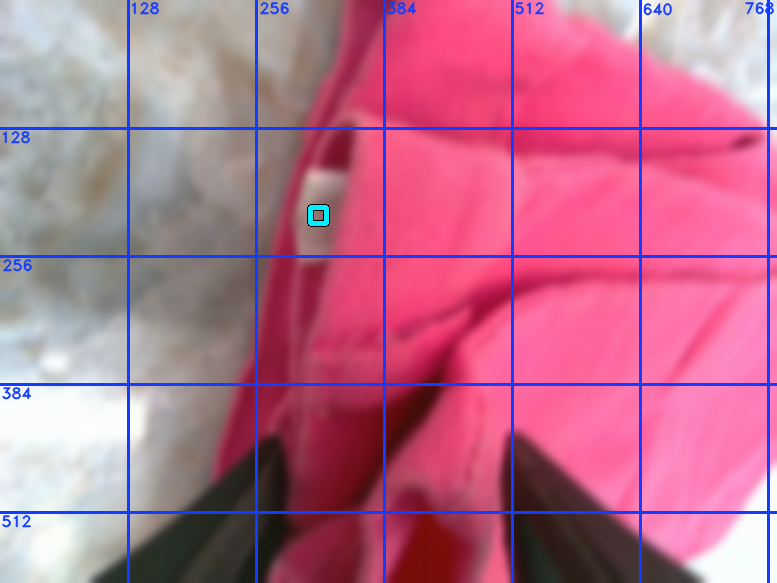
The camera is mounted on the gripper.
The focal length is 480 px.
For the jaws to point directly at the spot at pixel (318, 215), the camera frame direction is up.
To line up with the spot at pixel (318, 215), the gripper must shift left.
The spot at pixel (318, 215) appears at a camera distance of 9 centimeters.
